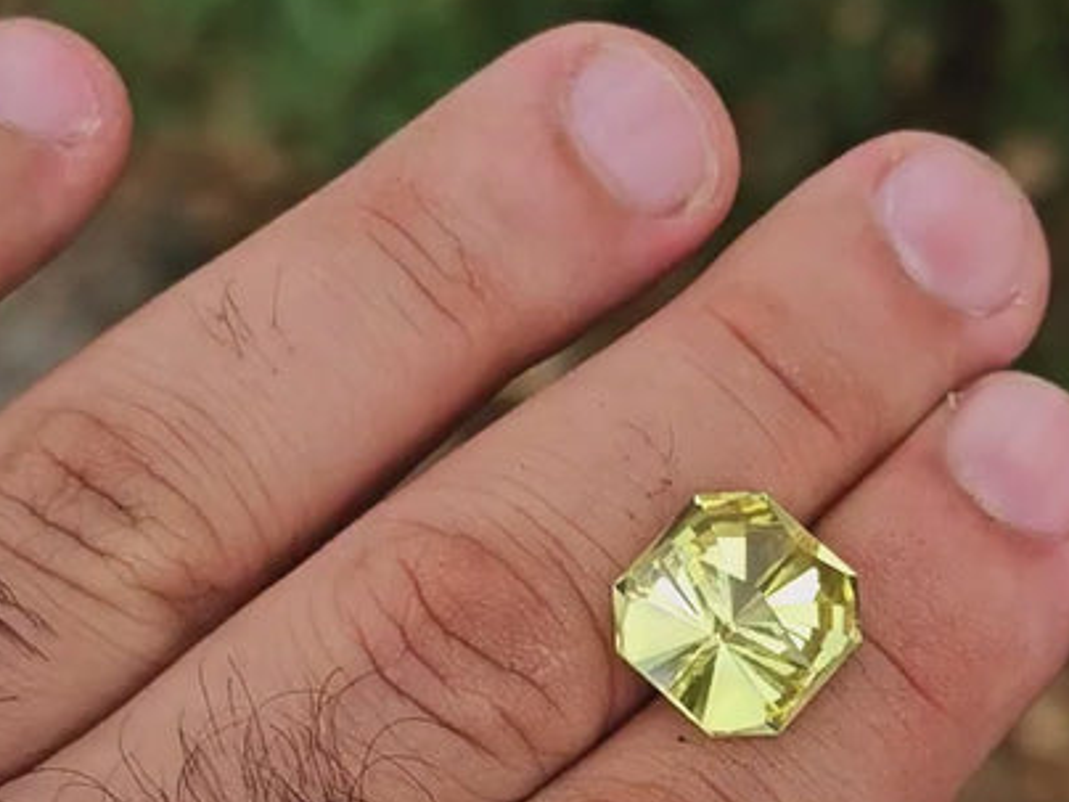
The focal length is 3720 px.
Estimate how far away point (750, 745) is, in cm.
24.0
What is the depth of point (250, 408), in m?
0.25
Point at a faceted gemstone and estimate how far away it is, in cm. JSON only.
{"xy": [736, 612], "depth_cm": 23.9}
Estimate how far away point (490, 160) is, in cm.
25.6
